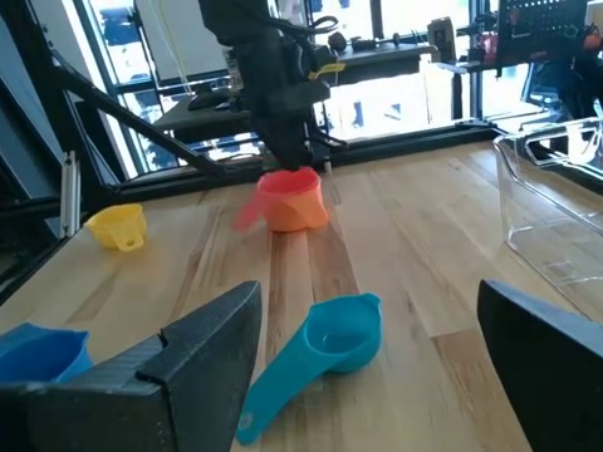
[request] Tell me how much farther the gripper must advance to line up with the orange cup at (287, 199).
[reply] Estimated 0.379 m.
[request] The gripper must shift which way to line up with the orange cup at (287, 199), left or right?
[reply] My answer: left.
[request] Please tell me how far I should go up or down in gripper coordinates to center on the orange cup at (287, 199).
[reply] You'd move 0.086 m down.
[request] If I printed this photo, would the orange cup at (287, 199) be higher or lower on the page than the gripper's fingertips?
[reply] The orange cup at (287, 199) is higher in the photo.
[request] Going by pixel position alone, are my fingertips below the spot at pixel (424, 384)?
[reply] No.
